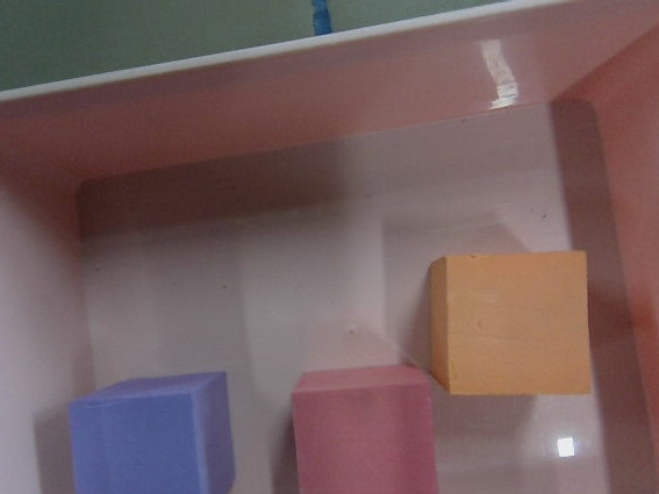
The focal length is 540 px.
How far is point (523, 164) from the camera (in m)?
0.299
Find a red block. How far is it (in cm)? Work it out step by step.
Pixel: (365, 443)
Endpoints: (296, 451), (433, 441)
Apparent span = √((433 − 296)² + (451 − 441)²) = 137 px
True span ≈ 6.1 cm
Depth = focal length × true span ÷ apparent span = 540 × 6.1 ÷ 137 = 24.0 cm
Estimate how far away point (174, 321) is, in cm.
31.3
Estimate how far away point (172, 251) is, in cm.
31.4
